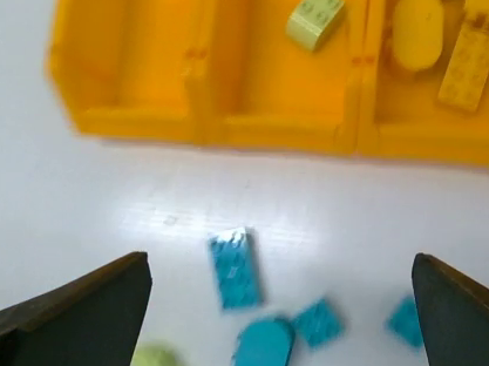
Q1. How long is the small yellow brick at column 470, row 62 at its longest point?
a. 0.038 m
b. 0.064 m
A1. b

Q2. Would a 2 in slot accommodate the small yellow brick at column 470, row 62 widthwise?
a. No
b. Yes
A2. b

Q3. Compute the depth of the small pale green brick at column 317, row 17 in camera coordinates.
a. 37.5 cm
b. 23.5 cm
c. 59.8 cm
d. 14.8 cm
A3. a

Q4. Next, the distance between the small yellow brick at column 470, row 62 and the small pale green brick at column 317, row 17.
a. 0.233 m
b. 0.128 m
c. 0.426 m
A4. b

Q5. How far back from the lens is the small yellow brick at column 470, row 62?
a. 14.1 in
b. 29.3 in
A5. a

